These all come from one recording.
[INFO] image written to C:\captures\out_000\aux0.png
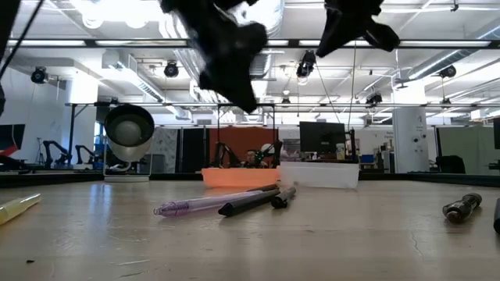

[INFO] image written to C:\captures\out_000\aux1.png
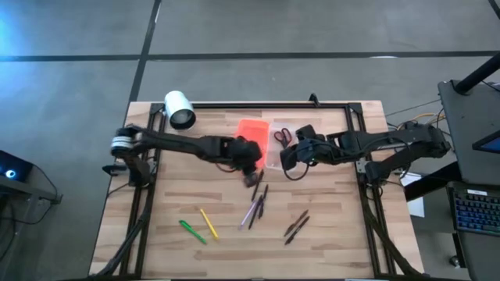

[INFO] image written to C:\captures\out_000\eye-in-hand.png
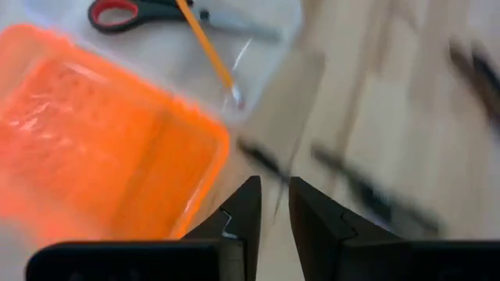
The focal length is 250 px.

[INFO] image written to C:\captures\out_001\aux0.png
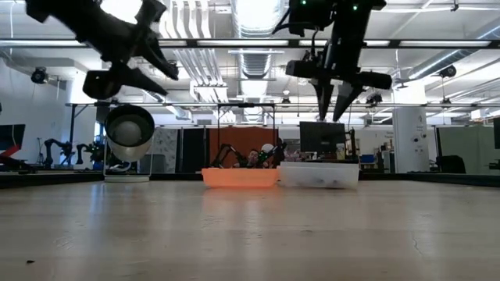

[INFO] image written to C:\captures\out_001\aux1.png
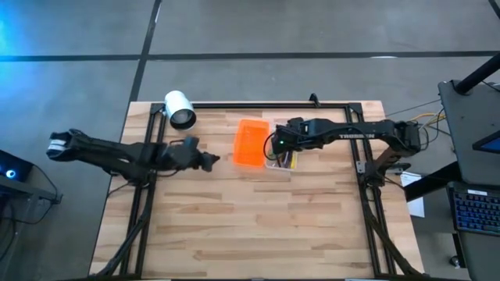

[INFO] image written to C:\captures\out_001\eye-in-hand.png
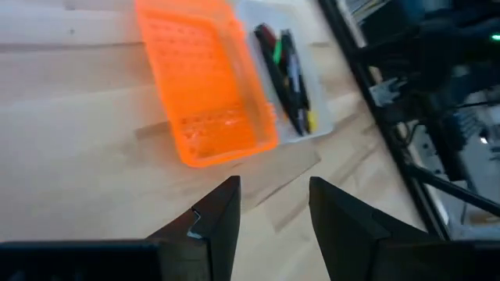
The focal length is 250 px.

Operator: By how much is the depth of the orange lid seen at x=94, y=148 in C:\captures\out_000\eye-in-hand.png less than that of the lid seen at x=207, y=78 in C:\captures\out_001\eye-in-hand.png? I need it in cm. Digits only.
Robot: 10.2
